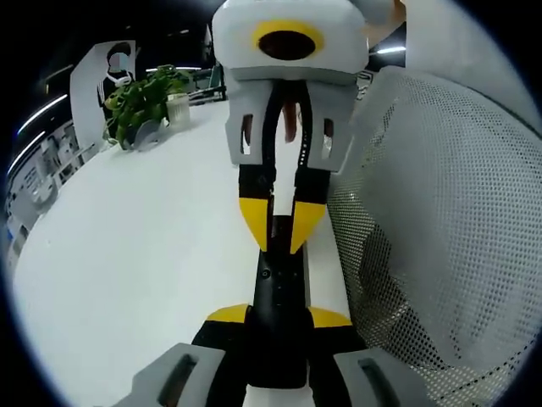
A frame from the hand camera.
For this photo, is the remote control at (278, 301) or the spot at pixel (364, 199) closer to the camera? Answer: The remote control at (278, 301)
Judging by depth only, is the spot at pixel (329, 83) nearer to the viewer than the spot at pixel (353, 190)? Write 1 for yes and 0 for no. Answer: 1
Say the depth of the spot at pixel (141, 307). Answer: Roughly 115 mm
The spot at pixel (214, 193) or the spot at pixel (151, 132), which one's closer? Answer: The spot at pixel (214, 193)
